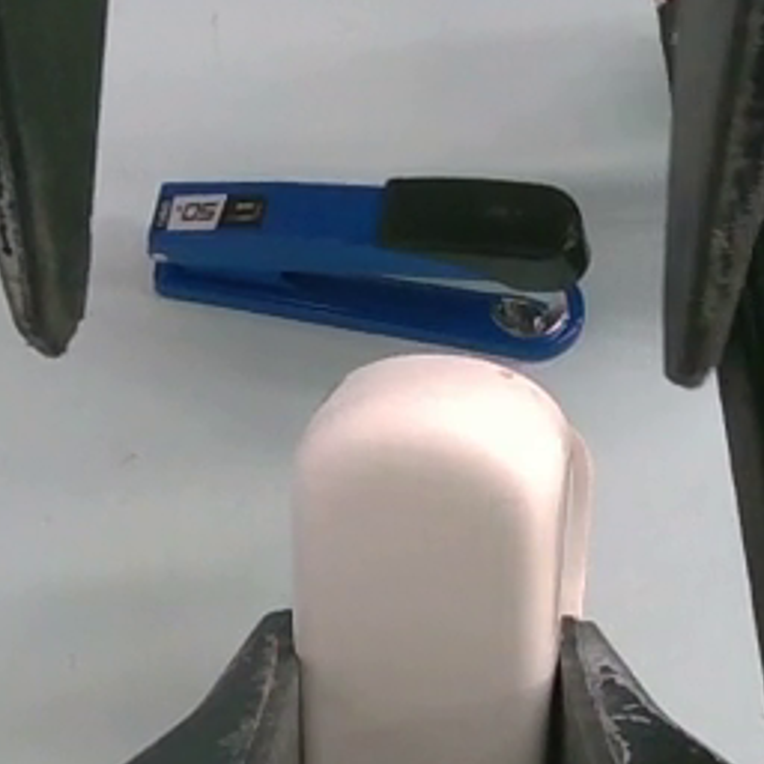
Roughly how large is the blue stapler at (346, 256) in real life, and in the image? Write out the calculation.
Physical size ≈ 14.7 cm
Endpoints: (149, 240), (580, 276)
Apparent size = √((580 − 149)² + (276 − 240)²) = 433 px
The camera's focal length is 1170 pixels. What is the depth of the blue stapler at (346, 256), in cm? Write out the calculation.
Distance = focal length × physical size / apparent size = 1170 × 14.7 / 433 = 39.7 cm
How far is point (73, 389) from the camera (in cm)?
40.6
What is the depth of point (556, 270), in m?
0.371
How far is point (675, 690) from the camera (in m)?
0.390
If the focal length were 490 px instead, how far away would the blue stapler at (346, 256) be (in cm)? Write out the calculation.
Distance = focal length × physical size / apparent size = 490 × 14.7 / 433 = 16.6 cm
